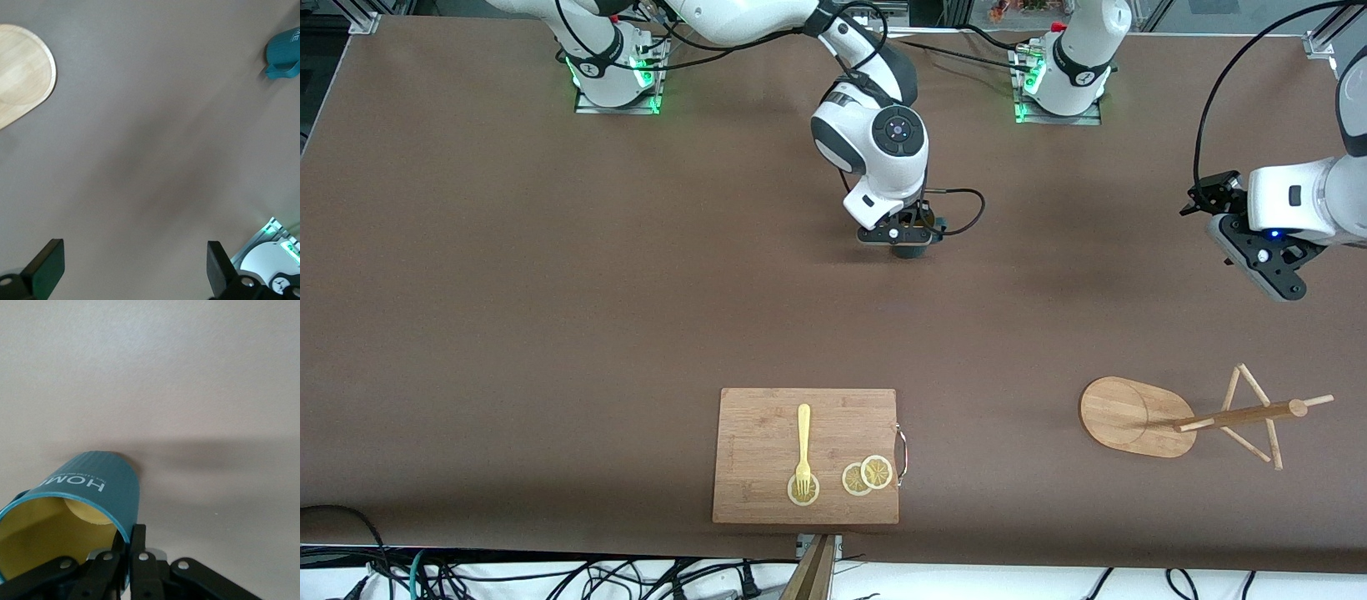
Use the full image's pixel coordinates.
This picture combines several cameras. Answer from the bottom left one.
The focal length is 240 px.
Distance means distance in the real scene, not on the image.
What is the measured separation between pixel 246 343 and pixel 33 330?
183 mm

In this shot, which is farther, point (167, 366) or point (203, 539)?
point (203, 539)

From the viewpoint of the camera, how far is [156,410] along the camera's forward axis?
21.9cm

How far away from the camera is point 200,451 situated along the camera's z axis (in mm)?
225

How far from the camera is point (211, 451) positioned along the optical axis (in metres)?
0.224

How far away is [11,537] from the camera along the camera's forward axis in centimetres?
15.2

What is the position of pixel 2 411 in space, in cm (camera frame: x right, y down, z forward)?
(-14.0, -3.6, 22.7)

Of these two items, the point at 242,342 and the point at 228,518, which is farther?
the point at 228,518

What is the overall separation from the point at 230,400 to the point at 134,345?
0.097m

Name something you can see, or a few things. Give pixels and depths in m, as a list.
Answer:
- cup (67, 515): 0.215 m

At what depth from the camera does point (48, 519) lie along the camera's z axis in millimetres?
194

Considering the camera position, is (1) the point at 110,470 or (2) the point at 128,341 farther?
(2) the point at 128,341

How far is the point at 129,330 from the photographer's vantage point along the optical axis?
0.672 ft

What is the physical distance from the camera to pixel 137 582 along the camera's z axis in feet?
0.303

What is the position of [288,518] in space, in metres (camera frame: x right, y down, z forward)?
(0.135, 0.067, 0.235)

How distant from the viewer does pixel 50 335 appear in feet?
0.687

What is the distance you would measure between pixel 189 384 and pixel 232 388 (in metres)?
0.038

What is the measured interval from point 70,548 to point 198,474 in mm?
128
